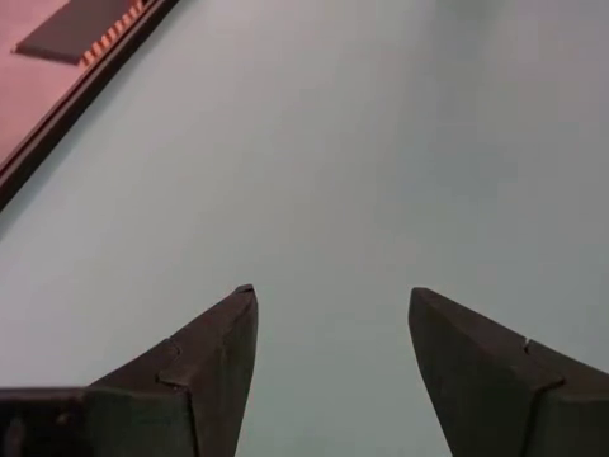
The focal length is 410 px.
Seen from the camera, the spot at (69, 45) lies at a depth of 76.5 inches.
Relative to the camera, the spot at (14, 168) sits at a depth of 14.5 inches.
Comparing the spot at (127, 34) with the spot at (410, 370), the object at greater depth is the spot at (127, 34).
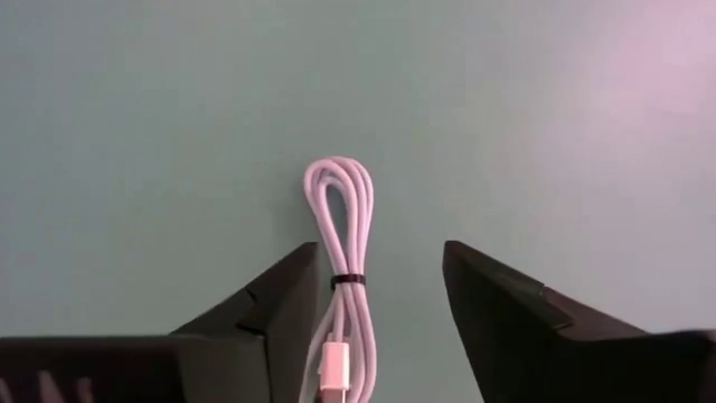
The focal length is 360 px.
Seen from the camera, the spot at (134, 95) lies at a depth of 7.2 inches.
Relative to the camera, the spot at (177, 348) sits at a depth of 1.4 inches.
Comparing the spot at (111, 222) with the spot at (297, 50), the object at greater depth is the spot at (297, 50).
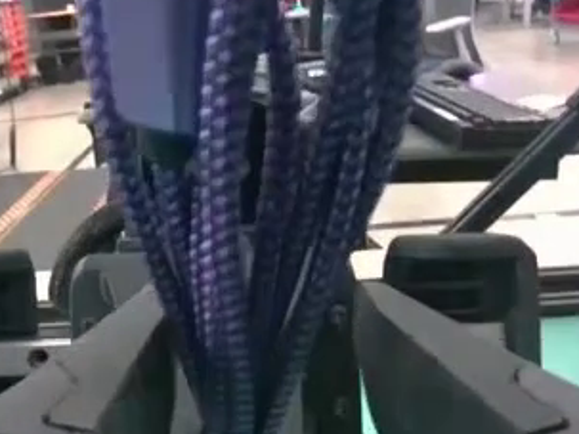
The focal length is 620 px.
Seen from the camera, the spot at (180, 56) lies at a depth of 2.3 inches.
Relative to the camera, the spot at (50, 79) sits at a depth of 189.0 inches.
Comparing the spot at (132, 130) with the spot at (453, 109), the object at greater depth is the spot at (453, 109).
